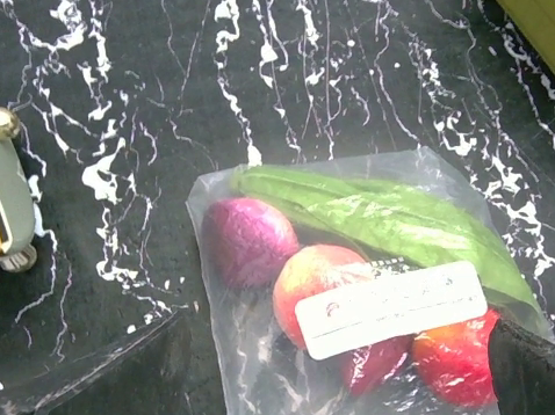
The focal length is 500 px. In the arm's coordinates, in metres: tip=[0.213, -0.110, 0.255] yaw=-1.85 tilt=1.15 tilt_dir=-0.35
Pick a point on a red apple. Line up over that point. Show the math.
Red apple: pixel (449, 354)
Spot straight below the gripper: (293, 369)
Gap right in the image ~ 0.097 m
Gap up in the image ~ 0.007 m
Image right, in the arm's axes = (cos(yaw), sin(yaw)) = (cos(-1.85), sin(-1.85)) = (-0.276, -0.961)
Image up, in the arm's axes = (-sin(yaw), cos(yaw)) = (0.961, -0.276)
Move = gap right * image right + gap up * image up = 0.097 * (-0.276, -0.961) + 0.007 * (0.961, -0.276) = (-0.020, -0.095) m
Goal = tip + move = (0.213, -0.110) + (-0.020, -0.095) = (0.193, -0.205) m
Distance to move = sqrt((-0.020)**2 + (-0.095)**2) = 0.097 m
Lined up to begin with (within 0.02 m)? 0.097 >= 0.02, so no
